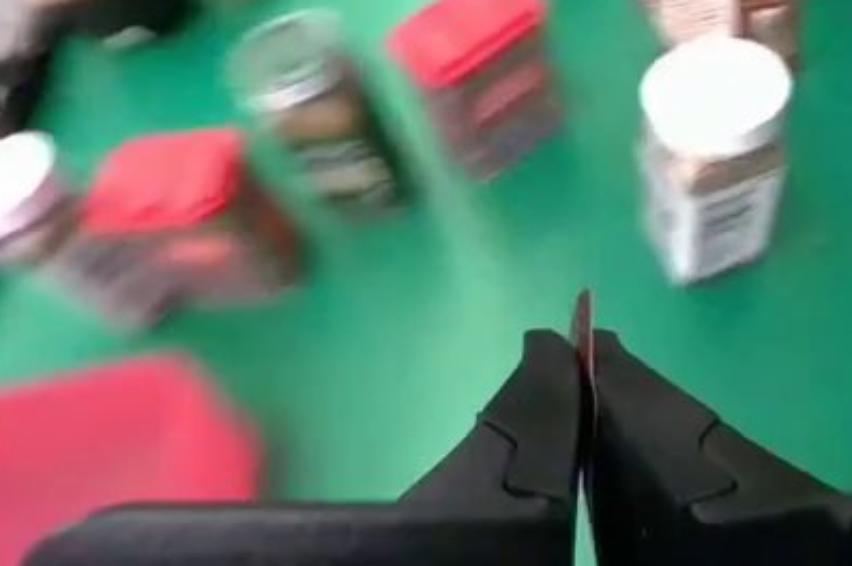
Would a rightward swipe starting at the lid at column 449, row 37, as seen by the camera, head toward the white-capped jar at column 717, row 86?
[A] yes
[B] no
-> A
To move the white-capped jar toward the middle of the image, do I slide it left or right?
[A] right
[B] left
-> B
